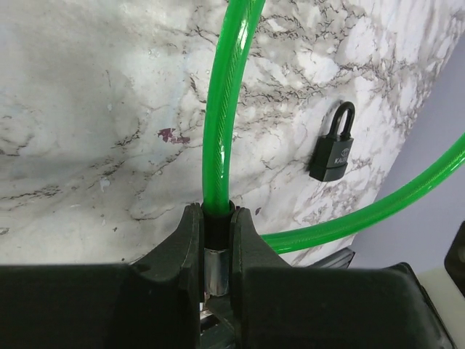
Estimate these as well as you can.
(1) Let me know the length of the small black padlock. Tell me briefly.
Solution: close to 3.5 in
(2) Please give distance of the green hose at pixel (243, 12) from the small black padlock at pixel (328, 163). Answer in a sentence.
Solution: They're about 9.6 in apart.
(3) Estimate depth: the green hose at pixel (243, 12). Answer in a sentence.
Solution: I'd say 3.8 in.
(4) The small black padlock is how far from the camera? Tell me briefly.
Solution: 12.4 in or so.
